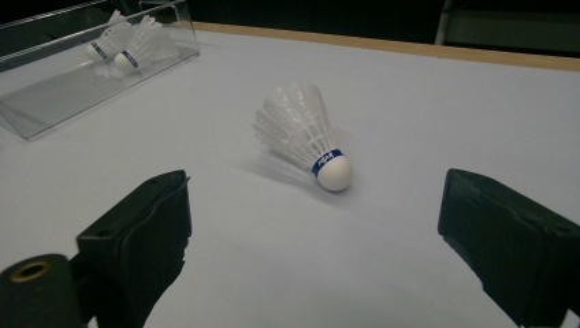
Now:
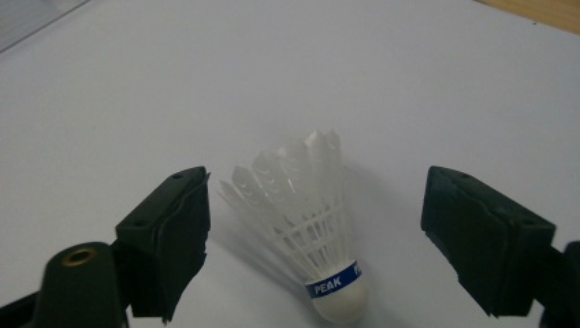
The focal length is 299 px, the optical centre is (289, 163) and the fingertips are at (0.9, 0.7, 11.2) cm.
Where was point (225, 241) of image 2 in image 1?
[251, 169]
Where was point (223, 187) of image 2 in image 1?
[254, 128]
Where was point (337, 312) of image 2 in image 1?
[331, 179]
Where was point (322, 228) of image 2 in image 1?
[315, 130]
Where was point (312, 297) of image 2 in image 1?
[315, 173]
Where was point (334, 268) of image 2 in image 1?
[326, 151]
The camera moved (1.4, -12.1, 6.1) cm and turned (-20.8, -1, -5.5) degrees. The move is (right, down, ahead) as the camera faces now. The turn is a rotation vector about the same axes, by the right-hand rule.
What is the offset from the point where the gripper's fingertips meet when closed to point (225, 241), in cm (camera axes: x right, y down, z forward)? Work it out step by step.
Same point in image 1: (251, 169)
Lens distortion: small
With the camera's turn undone = (251, 169) rotated by (20.8, 1, 5.5) degrees = (259, 53)
Parallax in y = 53 - 241 = -188 px
Pixels from centre = 53 - 163 = -110 px
Depth = (focal length * move down - pixels from centre * move ahead) / parallax = (299 * (-12.1) - (-110) * 6.1) / (-188) = (-3617.9 - (-671)) / (-188) = -2946.9 / (-188) = 15.7 cm
Right of the camera = (x - centre x) * depth / focal length = (225 - 289) * 15.7 / 299 = -3.4 cm
Down from the camera = (y - centre y) * depth / focal length = (241 - 163) * 15.7 / 299 = 4.1 cm
From the fingertips = (right, down, depth) - fingertips = (-3.4, 4.1, 15.7) - (0.9, 0.7, 11.2) = (-4.3, 3.4, 4.5) cm
Would the fingertips close on that exact spot? no
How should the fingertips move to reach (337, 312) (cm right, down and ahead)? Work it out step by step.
Same point in image 1: (331, 179)
Lens distortion: small
With the camera's turn undone = (331, 179) rotated by (20.8, 1, 5.5) degrees = (342, 72)
Parallax in y = 72 - 312 = -240 px
Pixels from centre = 72 - 163 = -91 px
Depth = (focal length * move down - pixels from centre * move ahead) / parallax = (299 * (-12.1) - (-91) * 6.1) / (-240) = (-3617.9 - (-555.1)) / (-240) = -3062.8 / (-240) = 12.8 cm
Right of the camera = (x - centre x) * depth / focal length = (337 - 289) * 12.8 / 299 = 2.1 cm
Down from the camera = (y - centre y) * depth / focal length = (312 - 163) * 12.8 / 299 = 6.4 cm
From the fingertips = (right, down, depth) - fingertips = (2.1, 6.4, 12.8) - (0.9, 0.7, 11.2) = (1.2, 5.7, 1.6) cm
Would the fingertips close on that exact spot? no
